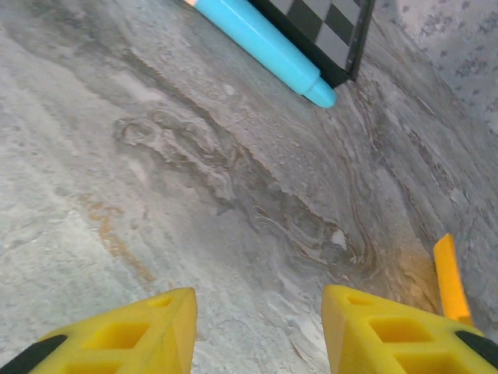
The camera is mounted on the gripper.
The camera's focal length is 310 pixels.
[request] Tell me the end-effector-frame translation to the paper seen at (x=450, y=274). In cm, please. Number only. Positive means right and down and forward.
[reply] (+22.3, +16.8, +20.4)
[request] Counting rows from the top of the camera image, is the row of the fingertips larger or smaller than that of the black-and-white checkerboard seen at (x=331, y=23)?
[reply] Larger.
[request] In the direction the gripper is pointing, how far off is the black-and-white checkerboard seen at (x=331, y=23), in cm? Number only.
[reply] 30.2
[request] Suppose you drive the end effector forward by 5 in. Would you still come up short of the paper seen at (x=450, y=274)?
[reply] Yes.
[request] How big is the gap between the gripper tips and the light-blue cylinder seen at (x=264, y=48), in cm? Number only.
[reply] 25.1
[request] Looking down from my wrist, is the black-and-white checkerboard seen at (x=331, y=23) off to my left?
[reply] No.
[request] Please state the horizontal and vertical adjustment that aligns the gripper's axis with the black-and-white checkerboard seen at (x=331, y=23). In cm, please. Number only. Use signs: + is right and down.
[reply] (+7.9, -9.0)
